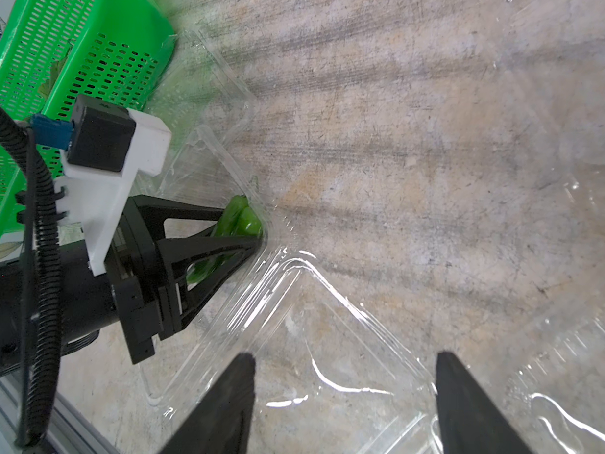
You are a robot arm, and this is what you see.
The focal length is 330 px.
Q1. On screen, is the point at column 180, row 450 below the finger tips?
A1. Yes.

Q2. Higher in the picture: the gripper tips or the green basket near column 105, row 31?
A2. The green basket near column 105, row 31.

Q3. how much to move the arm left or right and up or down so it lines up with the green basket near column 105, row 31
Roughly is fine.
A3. Left by 24 centimeters, then up by 7 centimeters.

